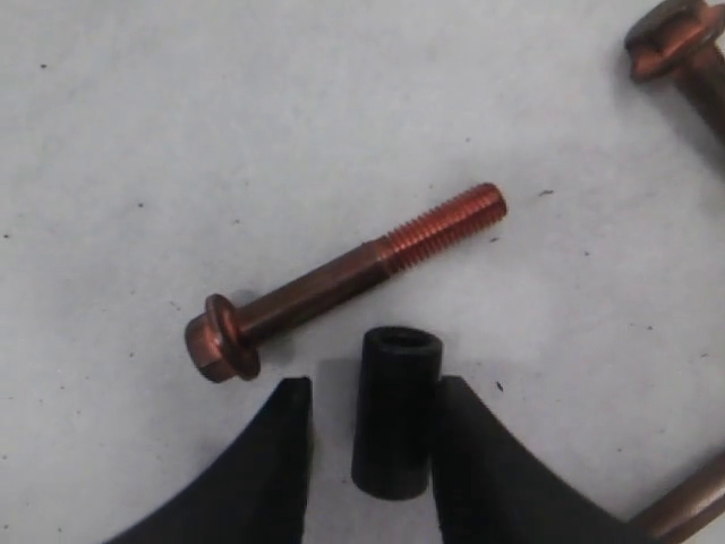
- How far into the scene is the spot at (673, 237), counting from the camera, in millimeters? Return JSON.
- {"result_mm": 124}
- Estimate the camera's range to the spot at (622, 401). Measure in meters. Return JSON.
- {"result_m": 0.132}
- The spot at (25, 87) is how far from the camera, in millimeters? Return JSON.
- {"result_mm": 118}
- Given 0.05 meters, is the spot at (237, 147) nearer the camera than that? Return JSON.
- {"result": false}
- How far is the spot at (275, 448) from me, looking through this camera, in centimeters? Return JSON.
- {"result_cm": 8.5}
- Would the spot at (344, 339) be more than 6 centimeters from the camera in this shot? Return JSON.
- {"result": true}
